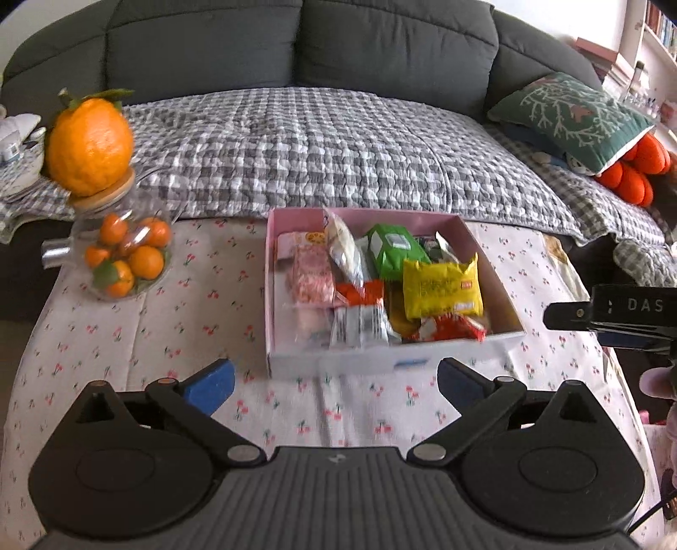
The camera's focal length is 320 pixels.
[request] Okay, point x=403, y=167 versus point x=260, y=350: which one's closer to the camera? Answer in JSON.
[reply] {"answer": "point x=260, y=350"}
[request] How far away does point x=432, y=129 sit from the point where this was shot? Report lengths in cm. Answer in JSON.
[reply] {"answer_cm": 59.0}
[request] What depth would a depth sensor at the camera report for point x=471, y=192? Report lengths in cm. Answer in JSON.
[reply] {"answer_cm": 43.5}
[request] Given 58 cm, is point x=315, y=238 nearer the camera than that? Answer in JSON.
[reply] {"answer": true}
